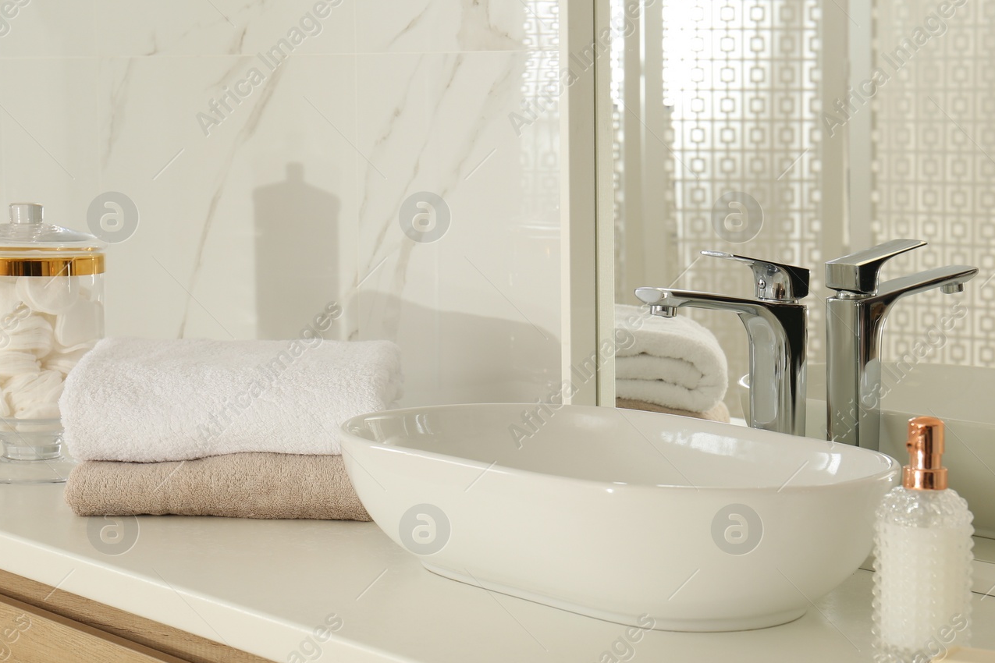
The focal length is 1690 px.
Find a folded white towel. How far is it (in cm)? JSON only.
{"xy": [221, 396], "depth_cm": 153.2}
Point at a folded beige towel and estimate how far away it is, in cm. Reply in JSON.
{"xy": [218, 487], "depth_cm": 153.4}
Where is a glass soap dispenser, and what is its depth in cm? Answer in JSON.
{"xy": [922, 559], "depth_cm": 115.0}
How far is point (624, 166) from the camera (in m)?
1.595
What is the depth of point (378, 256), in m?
1.838
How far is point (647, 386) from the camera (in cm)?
157.5
